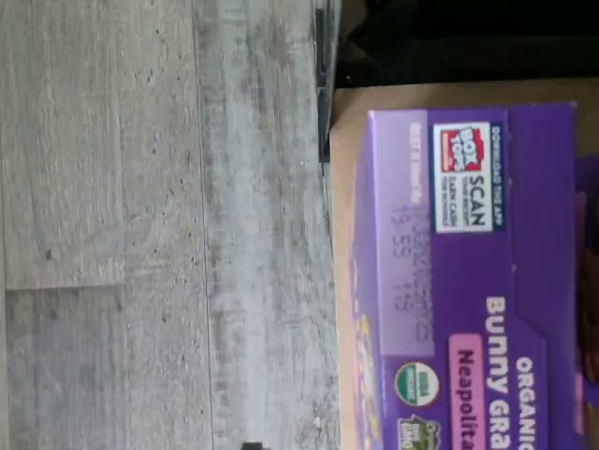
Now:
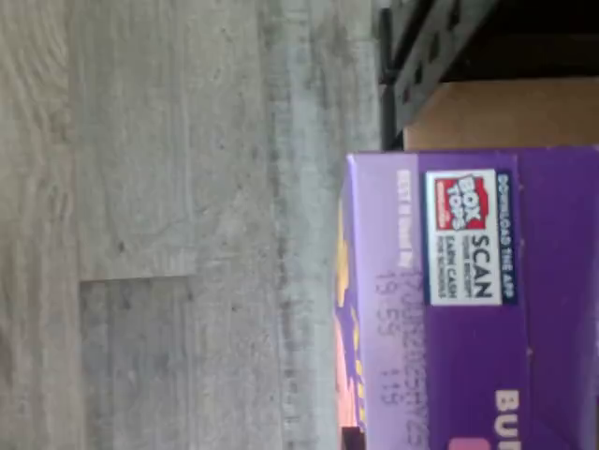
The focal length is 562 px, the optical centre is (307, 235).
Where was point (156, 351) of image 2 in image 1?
[83, 362]
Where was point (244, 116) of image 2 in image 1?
[178, 120]
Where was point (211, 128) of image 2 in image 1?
[142, 132]
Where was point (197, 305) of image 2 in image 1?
[127, 315]
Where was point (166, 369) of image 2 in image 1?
[93, 382]
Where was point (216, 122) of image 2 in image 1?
[148, 125]
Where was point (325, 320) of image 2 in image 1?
[259, 331]
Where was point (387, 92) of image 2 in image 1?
[321, 95]
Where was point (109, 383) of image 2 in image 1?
[35, 395]
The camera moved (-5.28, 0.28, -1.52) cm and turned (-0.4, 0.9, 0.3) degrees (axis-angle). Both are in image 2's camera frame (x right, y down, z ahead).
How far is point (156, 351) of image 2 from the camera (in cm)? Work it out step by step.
In image 1: (83, 362)
Lens distortion: small
With the camera's turn undone = (83, 362) rotated by (0.4, -0.9, -0.3) degrees = (74, 360)
Parallax in x = 74 - 156 = -82 px
Pixels from centre = 74 - 307 = -233 px
Depth = (focal length × move right - pixels from centre × move ahead) / parallax = (562 × (-5.28) - (-233) × (-1.52)) / (-82) = (-2967.36 - 354.16) / (-82) = -3321.52 / (-82) = 40.5 cm
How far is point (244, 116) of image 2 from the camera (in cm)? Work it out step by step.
In image 1: (178, 120)
Lens distortion: small
With the camera's turn undone = (178, 120) rotated by (0.4, -0.9, -0.3) degrees = (168, 116)
Parallax in x = 168 - 244 = -76 px
Pixels from centre = 168 - 307 = -139 px
Depth = (focal length × move right - pixels from centre × move ahead) / parallax = (562 × (-5.28) - (-139) × (-1.52)) / (-76) = (-2967.36 - 211.28) / (-76) = -3178.64 / (-76) = 41.8 cm
